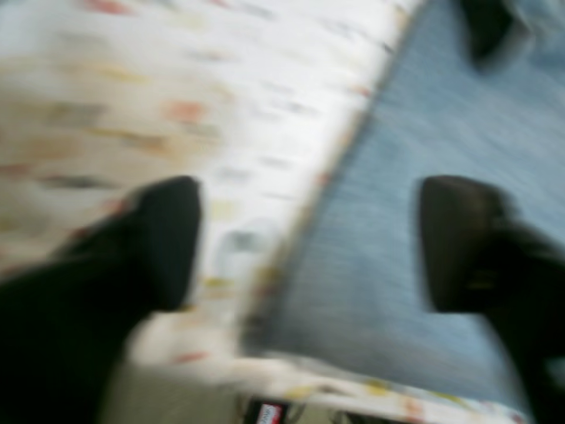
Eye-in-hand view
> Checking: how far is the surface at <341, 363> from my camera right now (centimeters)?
19.7 cm
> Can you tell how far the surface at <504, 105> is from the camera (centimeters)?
23.0 cm
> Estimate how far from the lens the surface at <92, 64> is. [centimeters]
17.7 cm
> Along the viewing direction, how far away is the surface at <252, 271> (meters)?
0.194 m
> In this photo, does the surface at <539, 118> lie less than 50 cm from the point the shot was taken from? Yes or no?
Yes
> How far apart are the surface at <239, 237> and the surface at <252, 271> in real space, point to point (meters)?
0.022 m
